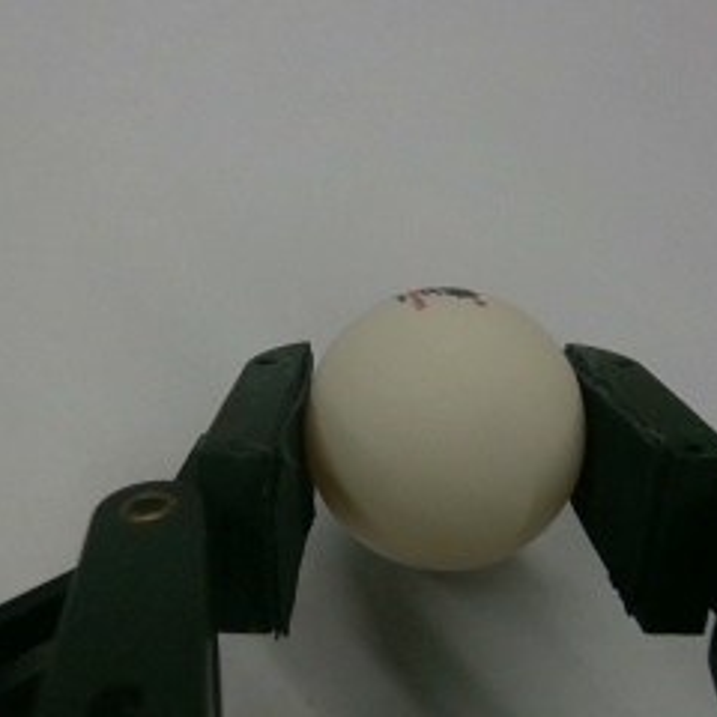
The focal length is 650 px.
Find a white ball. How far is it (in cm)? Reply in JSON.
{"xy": [443, 407], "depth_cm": 7.2}
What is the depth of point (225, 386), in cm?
13.0
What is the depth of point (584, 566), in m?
0.118
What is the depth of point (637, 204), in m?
0.166
